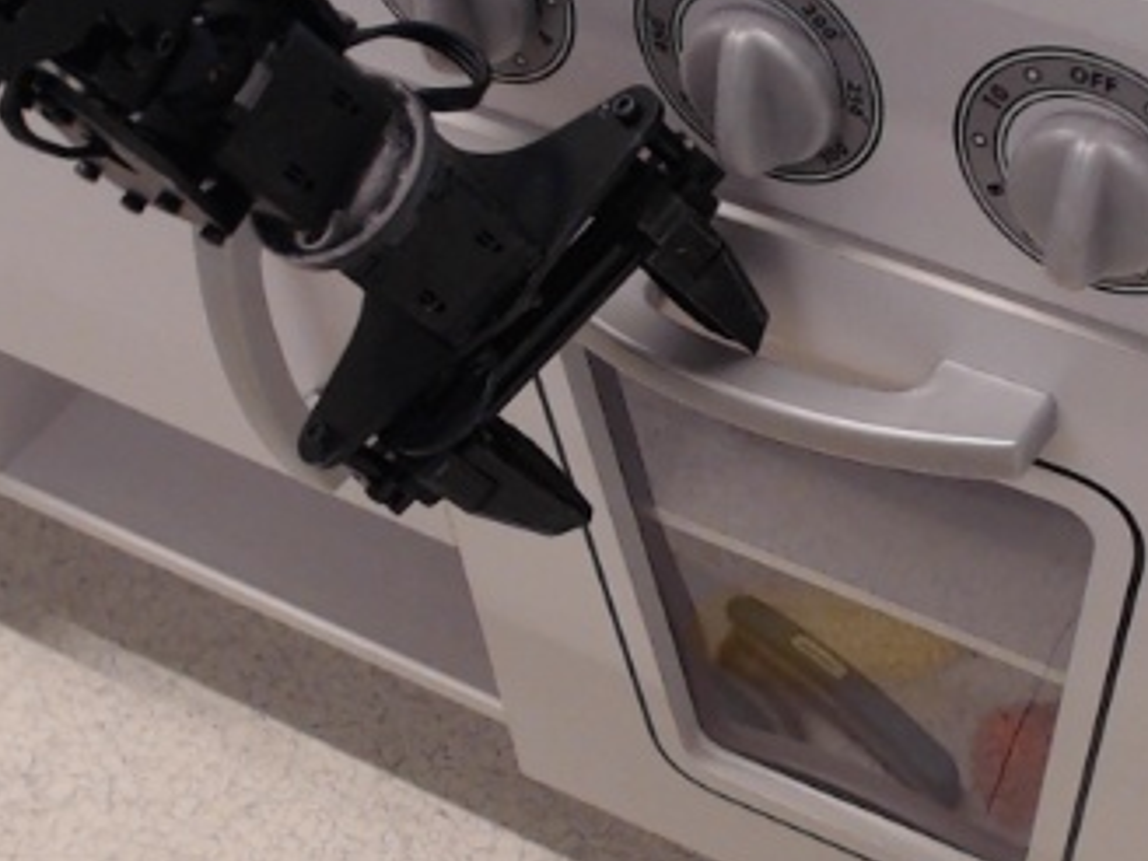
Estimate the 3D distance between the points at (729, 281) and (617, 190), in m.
0.033
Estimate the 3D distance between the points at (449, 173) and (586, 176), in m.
0.037
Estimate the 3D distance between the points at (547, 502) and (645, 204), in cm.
7.1
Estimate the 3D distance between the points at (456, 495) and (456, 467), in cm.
0.8
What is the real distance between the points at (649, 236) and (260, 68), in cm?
9.9
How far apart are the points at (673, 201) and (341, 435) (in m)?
0.083
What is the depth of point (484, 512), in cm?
45.6
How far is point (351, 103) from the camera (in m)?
0.387
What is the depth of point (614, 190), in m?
0.445
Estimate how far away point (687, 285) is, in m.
0.453
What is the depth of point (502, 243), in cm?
42.1
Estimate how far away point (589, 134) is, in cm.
43.9
